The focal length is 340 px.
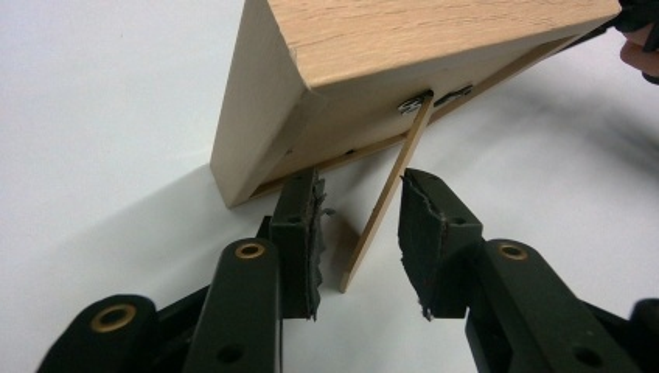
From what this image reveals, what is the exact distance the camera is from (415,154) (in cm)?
21.1

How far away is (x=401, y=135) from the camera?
0.687 ft

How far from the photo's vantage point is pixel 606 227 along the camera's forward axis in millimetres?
210

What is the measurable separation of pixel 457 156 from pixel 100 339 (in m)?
0.210

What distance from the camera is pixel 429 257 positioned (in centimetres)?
8.2

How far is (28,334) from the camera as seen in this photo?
121mm

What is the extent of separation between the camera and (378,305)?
0.152 meters

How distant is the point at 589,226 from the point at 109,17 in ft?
1.127

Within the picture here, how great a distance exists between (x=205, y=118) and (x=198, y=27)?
9.2cm

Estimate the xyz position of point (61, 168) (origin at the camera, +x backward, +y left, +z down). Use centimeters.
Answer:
(-16.0, 12.8, -0.8)

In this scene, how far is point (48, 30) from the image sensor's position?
0.211 meters

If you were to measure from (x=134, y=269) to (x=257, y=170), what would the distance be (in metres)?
0.089

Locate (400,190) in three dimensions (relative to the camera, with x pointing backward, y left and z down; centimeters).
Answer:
(-18.8, -4.0, 0.3)

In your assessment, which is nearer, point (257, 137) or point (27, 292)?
point (257, 137)

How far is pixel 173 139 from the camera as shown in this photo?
0.599 feet

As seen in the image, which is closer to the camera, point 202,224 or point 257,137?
point 257,137

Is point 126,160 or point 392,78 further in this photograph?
point 126,160
